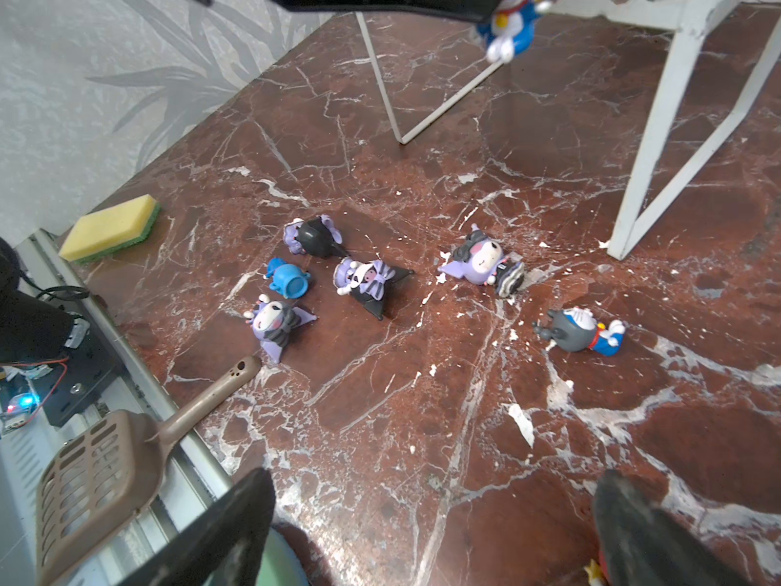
A speaker who always confuses left and right asks for 'the right one' of the small blue toy at (576, 330) and the brown scoop at (101, 479) in this picture. Which do they actually want, the small blue toy at (576, 330) or the brown scoop at (101, 479)?
[A] the small blue toy
[B] the brown scoop
=> B
If the photo were rotated 180 degrees, would the small blue toy at (576, 330) be to the left or right of the brown scoop at (101, 479)?
[A] right
[B] left
=> B
